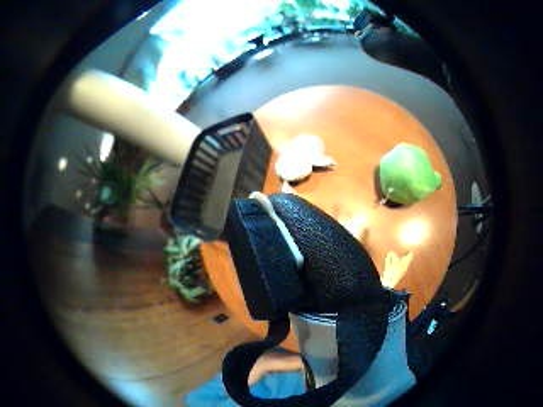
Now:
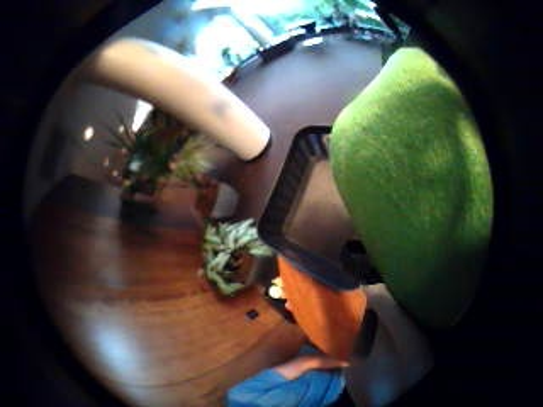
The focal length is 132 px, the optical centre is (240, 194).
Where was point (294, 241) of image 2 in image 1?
[215, 225]
